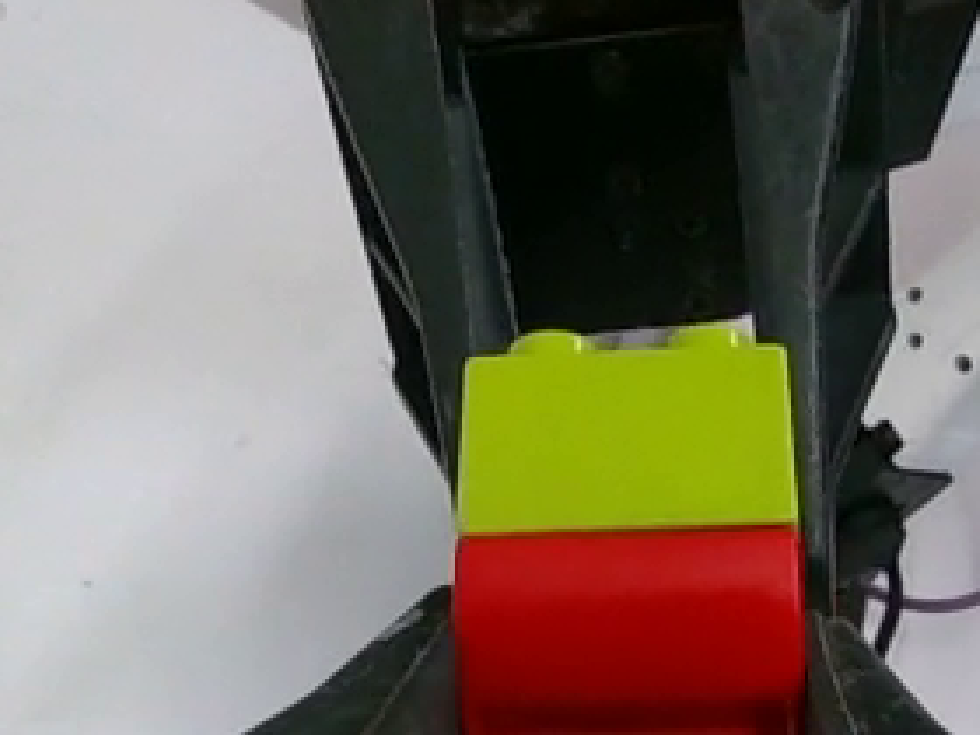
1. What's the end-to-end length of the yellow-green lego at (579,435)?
0.031 m.
